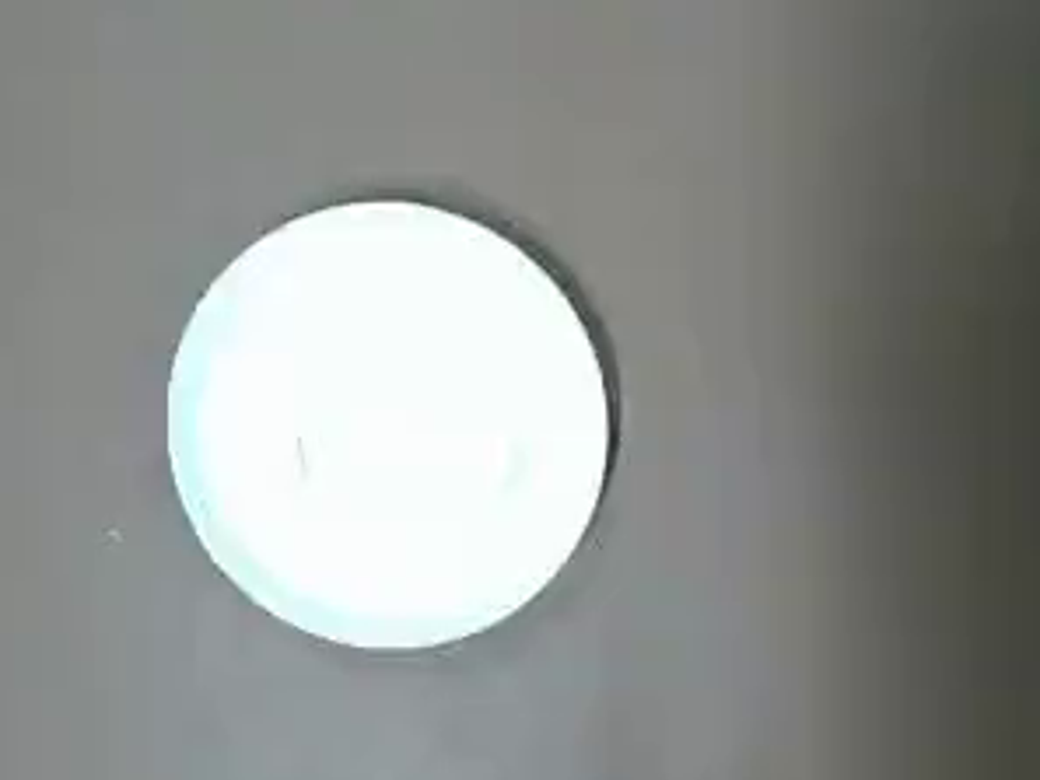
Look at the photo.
1. Can you estimate how wide the white disc actually is?
18.8 cm
